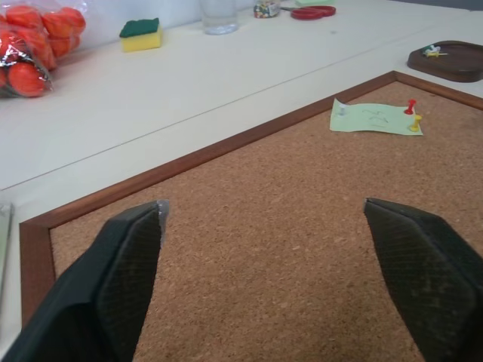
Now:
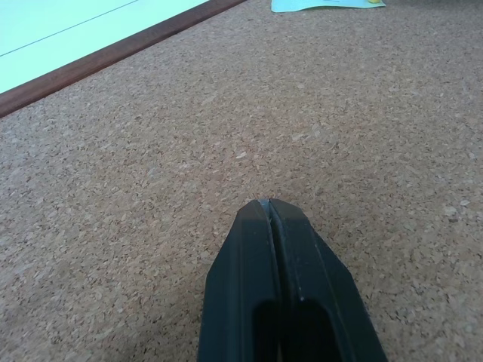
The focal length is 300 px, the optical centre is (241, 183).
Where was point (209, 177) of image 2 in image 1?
[272, 260]
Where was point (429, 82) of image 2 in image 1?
[449, 208]
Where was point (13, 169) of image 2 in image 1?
hidden
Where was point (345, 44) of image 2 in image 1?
[385, 165]
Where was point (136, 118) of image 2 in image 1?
[224, 207]
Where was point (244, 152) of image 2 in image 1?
[298, 246]
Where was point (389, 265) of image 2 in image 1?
[394, 349]
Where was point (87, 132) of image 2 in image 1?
[191, 212]
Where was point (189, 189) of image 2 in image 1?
[258, 267]
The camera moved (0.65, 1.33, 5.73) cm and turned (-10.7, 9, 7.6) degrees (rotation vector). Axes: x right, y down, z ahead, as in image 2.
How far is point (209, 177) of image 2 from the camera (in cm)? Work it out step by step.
Same point in image 1: (272, 260)
Lens distortion: small
Without the rotation = (272, 260) rotated by (10.7, -9, -7.6) degrees = (230, 201)
Parallax in y = 201 - 177 = 24 px
Pixels from centre = 201 - 183 = 18 px
Depth = (focal length * move down - pixels from centre * move ahead) / parallax = (300 * 1.33 - 18 * 5.73) / 24 = (399 - 103.14) / 24 = 295.86 / 24 = 12.3 cm
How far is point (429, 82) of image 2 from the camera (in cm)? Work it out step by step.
Same point in image 1: (449, 208)
Lens distortion: small
Without the rotation = (449, 208) rotated by (10.7, -9, -7.6) degrees = (385, 129)
Parallax in y = 129 - 82 = 47 px
Pixels from centre = 129 - 183 = -54 px
Depth = (focal length * move down - pixels from centre * move ahead) / parallax = (300 * 1.33 - (-54) * 5.73) / 47 = (399 - (-309.42)) / 47 = 708.42 / 47 = 15.1 cm
